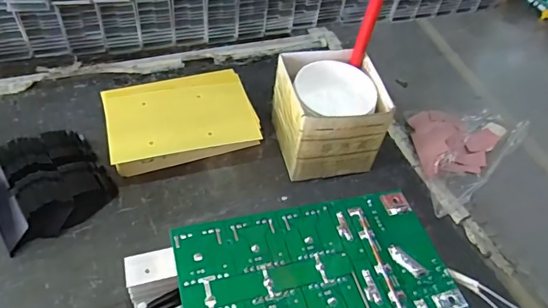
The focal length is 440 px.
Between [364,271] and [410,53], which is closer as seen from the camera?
[364,271]

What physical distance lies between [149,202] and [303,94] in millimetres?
235

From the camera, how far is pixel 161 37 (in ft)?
2.187

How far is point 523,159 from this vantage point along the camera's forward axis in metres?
0.618

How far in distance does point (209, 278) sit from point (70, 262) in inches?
6.94

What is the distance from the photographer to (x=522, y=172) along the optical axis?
0.617 metres

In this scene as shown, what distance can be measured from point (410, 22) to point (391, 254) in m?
0.599

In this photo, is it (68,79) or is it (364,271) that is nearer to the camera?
(364,271)

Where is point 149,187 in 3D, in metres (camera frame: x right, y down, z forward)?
(-0.142, 0.038, 0.511)

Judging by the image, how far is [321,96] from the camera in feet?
1.830

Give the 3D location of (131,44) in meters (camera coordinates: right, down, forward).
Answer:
(-0.211, -0.163, 0.655)

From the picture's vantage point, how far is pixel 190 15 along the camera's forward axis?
2.161ft

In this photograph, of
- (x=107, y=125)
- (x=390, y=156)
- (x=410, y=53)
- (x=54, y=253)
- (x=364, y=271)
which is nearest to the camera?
(x=364, y=271)

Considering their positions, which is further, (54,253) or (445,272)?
(54,253)

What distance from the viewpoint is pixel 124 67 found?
0.635 meters

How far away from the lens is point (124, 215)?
48.2cm

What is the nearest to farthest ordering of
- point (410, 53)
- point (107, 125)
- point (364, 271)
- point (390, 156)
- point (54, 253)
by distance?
1. point (364, 271)
2. point (54, 253)
3. point (107, 125)
4. point (390, 156)
5. point (410, 53)

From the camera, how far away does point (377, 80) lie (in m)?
0.509

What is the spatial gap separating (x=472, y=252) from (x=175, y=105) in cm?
38.6

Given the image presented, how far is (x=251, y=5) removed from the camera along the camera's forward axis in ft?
2.230

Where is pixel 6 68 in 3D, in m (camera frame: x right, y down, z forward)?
(-0.366, -0.118, 0.618)

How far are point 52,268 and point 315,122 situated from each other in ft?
0.967

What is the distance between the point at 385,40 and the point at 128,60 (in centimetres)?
45.4
